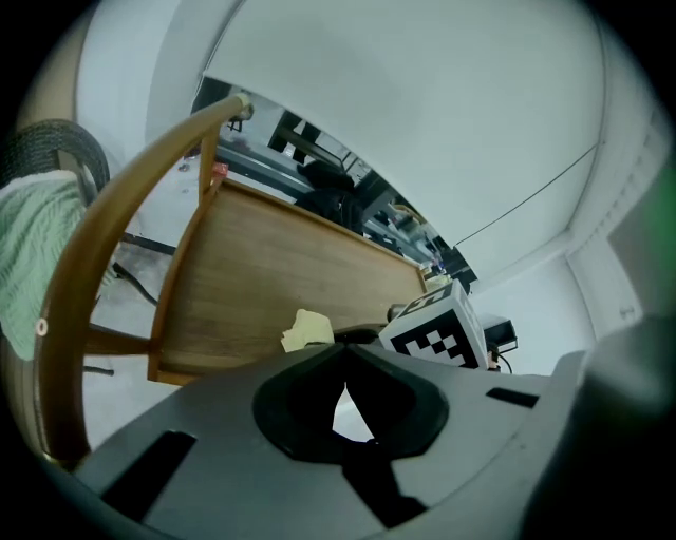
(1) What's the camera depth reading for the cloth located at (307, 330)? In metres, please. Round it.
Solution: 0.20 meters.
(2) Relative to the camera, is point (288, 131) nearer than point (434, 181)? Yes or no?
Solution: No.
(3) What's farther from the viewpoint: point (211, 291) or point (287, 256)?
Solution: Point (287, 256).
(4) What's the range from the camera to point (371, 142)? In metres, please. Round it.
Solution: 0.50 meters.
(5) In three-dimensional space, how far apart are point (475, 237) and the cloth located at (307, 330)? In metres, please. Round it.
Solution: 1.51 meters.
